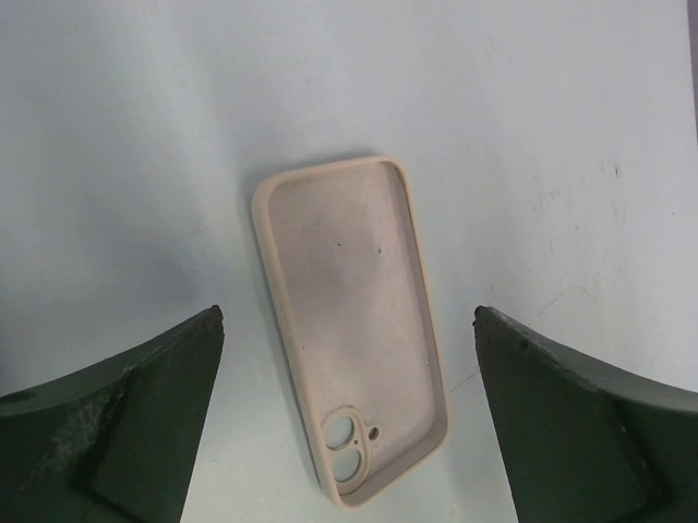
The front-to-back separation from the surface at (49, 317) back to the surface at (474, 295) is 0.11 m.
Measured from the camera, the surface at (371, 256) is 0.19 m away.
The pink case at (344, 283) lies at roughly 0.19 m from the camera.
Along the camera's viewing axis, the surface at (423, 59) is 0.20 m out.
